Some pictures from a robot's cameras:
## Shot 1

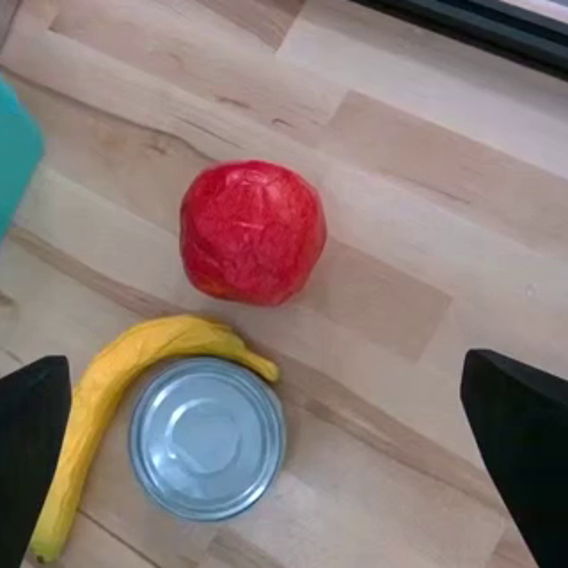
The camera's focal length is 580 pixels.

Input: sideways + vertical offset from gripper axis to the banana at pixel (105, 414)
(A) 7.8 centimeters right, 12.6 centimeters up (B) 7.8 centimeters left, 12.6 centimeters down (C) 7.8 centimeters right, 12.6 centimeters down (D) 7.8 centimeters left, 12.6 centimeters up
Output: B
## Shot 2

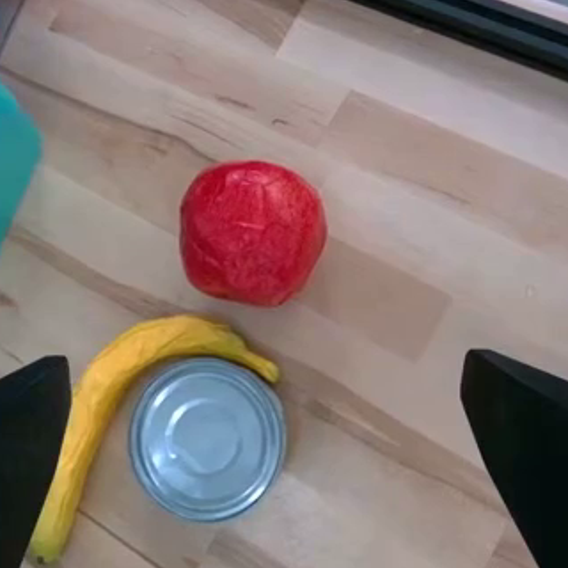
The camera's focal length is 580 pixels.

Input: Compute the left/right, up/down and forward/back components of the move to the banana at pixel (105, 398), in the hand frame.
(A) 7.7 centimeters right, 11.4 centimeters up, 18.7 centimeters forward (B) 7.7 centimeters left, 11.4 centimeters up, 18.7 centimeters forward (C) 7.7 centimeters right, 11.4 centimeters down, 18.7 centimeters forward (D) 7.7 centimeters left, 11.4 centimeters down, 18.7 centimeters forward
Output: D
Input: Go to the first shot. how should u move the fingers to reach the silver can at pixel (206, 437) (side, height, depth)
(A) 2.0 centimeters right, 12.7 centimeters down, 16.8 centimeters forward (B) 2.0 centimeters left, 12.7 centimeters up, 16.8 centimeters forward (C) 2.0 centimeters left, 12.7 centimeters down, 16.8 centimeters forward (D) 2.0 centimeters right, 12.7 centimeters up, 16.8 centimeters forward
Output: C
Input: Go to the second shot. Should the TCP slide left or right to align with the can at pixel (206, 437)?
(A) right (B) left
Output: B
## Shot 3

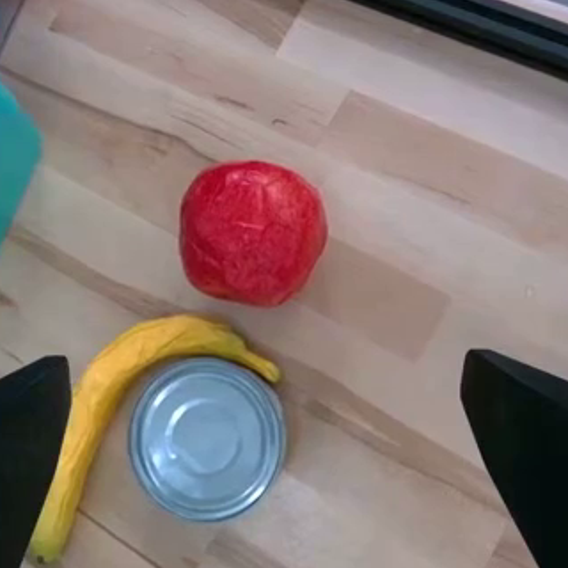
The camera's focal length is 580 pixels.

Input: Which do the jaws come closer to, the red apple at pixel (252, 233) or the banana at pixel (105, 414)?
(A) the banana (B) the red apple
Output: B
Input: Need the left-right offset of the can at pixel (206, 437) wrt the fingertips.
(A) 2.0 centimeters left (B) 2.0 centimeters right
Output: A
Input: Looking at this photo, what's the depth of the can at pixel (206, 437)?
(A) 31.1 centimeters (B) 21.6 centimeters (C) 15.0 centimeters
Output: A
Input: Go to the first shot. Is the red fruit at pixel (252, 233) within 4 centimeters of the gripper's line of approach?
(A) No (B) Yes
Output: B
